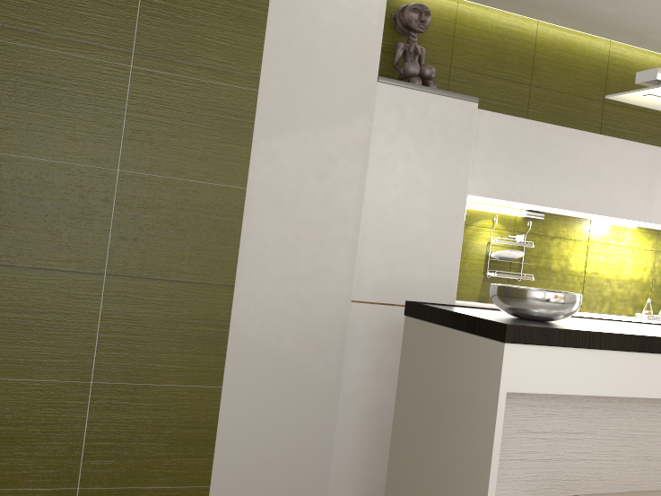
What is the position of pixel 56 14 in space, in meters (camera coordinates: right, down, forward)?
(-1.04, -0.89, 3.07)

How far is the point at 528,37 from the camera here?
4.38 m

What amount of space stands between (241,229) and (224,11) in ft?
2.97

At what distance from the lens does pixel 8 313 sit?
3065 mm

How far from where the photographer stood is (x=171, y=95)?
10.6 feet

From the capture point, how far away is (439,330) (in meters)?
2.64

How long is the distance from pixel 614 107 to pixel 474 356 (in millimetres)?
2778

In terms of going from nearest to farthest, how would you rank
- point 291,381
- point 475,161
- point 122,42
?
point 122,42 < point 291,381 < point 475,161

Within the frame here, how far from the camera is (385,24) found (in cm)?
407

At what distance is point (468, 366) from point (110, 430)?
1.55 metres

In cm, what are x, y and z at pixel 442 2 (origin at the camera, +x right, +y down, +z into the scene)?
(60, -131, 418)

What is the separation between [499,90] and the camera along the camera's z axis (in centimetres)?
433

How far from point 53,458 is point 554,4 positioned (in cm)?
315

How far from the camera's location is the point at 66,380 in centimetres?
315

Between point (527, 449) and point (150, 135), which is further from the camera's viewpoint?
point (150, 135)

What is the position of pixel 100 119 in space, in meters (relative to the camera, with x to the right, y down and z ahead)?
(-0.90, -0.50, 3.15)

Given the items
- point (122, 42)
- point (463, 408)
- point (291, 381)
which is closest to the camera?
point (463, 408)

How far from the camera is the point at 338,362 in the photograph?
3553mm

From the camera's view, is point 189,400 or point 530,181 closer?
point 189,400

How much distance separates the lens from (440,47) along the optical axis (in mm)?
4189

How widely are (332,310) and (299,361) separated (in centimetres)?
26

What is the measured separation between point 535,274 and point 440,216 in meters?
1.04

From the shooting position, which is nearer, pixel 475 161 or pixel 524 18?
pixel 475 161
